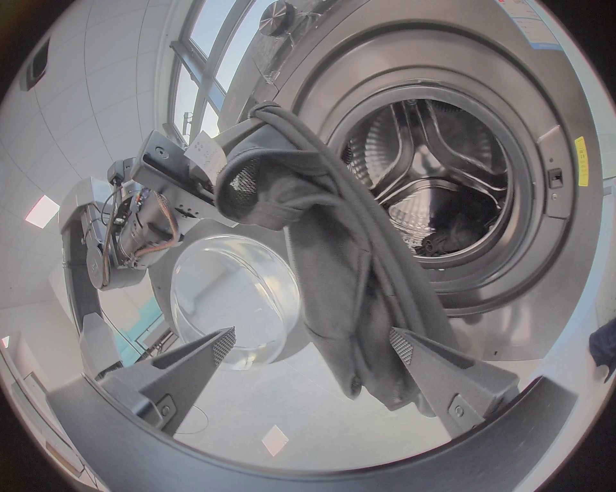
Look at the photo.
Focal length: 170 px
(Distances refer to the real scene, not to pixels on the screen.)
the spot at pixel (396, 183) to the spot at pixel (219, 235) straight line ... 496 millimetres.
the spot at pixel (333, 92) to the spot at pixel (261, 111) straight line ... 139 millimetres.
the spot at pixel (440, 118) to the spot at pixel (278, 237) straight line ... 485 millimetres.
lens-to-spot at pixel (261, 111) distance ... 101 millimetres.
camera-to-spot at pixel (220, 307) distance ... 315 millimetres.
